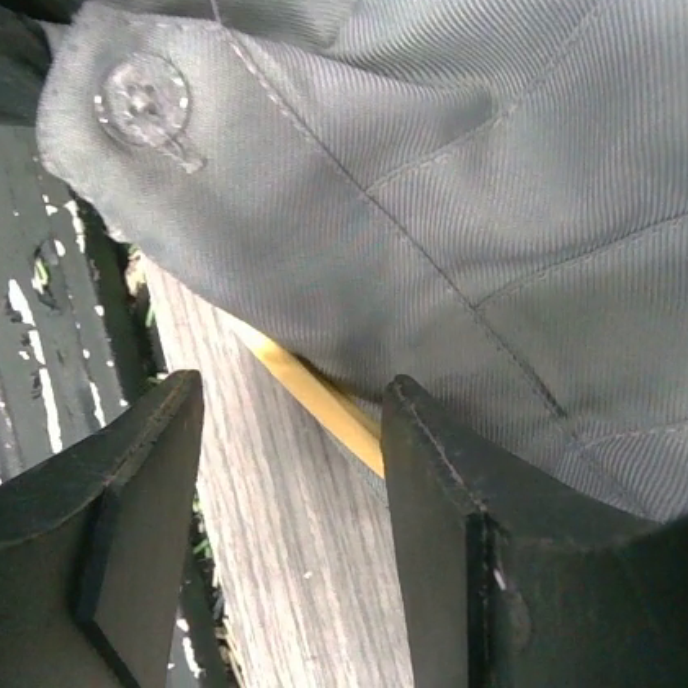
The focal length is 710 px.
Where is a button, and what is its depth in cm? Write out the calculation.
Location: (144, 92)
Edge pixels: (95, 101), (188, 101)
Size in the image = 188 - 95 = 93 px
Actual size: about 1.5 cm
Depth = focal length * actual size / size in the image = 710 * 1.5 / 93 = 11.5 cm
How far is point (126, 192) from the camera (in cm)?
12.0
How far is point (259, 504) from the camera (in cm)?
17.9
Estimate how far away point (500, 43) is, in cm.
12.3
